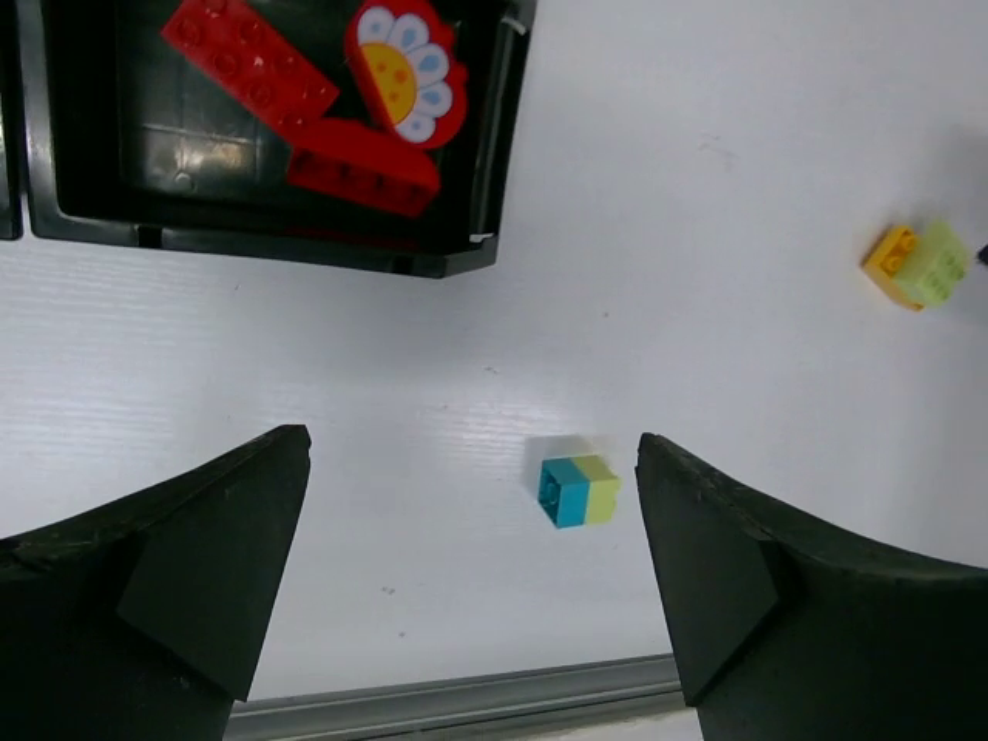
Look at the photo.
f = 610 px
> If a flash went off at the camera, which object would its light reach last, the red lego near (221,34) or the lime-and-teal brick near (578,487)?
(a) the lime-and-teal brick (b) the red lego
a
> Which way, right or left, should the view swing so the shot moves off the red lego near (221,34) and onto the lime-and-teal brick near (578,487)?
(a) right (b) left
a
> If this photo were printed on thin paper and viewed from the printed side, on which side would the red lego near (221,34) be: left or right?
(a) left (b) right
a
> Suppose the wrist-camera picture is spun 180 degrees. Of the lime-and-teal brick near (578,487) or the red lego near (221,34), which ends up closer to the image's bottom?
(a) the lime-and-teal brick (b) the red lego
b
